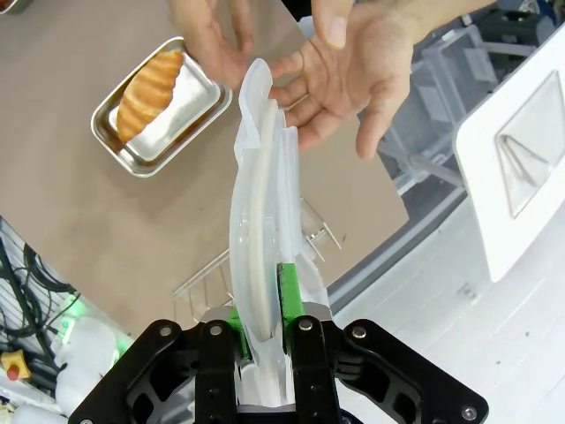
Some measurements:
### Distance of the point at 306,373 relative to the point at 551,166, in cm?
Approx. 106.5 cm

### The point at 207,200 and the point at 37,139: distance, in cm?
Approx. 31.0 cm

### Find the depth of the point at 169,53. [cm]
Approx. 37.1 cm

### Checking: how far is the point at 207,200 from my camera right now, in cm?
Approx. 51.7 cm

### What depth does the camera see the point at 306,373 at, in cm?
Approx. 8.5 cm

